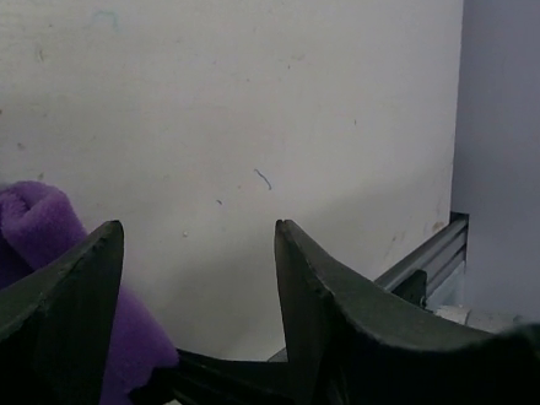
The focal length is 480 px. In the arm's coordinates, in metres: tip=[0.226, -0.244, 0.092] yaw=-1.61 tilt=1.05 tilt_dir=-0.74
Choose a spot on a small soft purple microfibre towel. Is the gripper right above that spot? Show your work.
Small soft purple microfibre towel: at (20, 228)
Where the gripper would land: (57, 187)
Offset right in the image ≈ -0.028 m
Offset up in the image ≈ -0.007 m
Image right, in the arm's axes = (cos(yaw), sin(yaw)) = (cos(-1.61), sin(-1.61)) = (-0.039, -0.999)
Image up, in the arm's axes = (-sin(yaw), cos(yaw)) = (0.999, -0.039)
Move = offset right · image right + offset up · image up = -0.028 · (-0.039, -0.999) + (-0.007) · (0.999, -0.039) = (-0.006, 0.028) m
Goal = tip + move = (0.226, -0.244) + (-0.006, 0.028) = (0.220, -0.216) m
Length of the move = √((-0.006)² + 0.028²) = 0.029 m
Lined up (within 0.02 m)? 0.029 ≥ 0.02, so no
